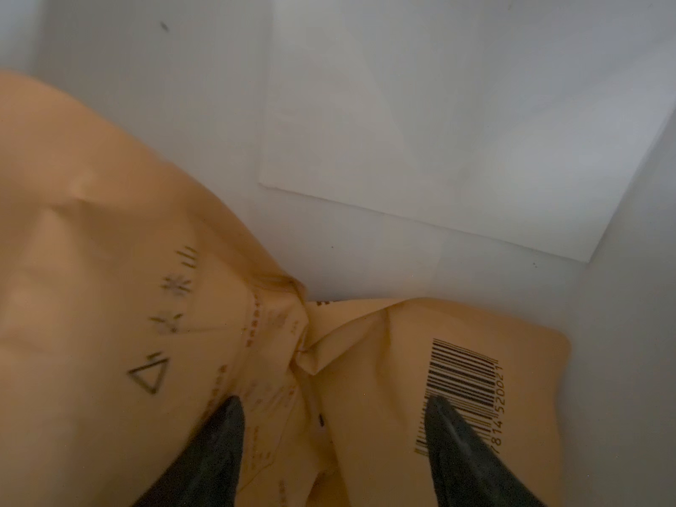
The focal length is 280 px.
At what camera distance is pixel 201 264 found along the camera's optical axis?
0.08m

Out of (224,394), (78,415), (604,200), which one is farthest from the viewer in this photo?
(604,200)

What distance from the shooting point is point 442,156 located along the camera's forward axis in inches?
4.41

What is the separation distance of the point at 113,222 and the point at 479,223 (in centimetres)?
12.3

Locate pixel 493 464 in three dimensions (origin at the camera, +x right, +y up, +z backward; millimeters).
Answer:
(34, -44, -64)

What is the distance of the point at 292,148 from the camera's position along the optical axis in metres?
0.12

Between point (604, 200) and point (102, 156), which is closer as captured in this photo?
point (102, 156)

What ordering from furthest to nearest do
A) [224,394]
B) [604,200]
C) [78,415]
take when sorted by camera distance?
[604,200]
[224,394]
[78,415]

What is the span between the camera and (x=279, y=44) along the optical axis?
0.346ft

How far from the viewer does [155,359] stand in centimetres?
6.8

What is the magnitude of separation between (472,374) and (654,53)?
0.390 ft

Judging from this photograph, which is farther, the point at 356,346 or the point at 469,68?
the point at 356,346

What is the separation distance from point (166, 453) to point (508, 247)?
13.4 cm

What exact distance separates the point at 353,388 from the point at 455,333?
0.155ft

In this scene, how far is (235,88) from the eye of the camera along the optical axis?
0.372 ft

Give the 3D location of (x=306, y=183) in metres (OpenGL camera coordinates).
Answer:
(-0.013, 0.029, -0.123)

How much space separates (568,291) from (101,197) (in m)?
0.17

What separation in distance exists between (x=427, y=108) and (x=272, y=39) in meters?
0.06

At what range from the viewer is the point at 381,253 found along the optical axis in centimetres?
13.0

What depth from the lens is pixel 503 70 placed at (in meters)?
0.10

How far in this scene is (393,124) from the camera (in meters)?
0.11

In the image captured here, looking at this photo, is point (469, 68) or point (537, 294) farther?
point (537, 294)

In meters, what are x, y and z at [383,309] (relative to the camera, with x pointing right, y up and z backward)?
(0.019, -0.022, -0.122)
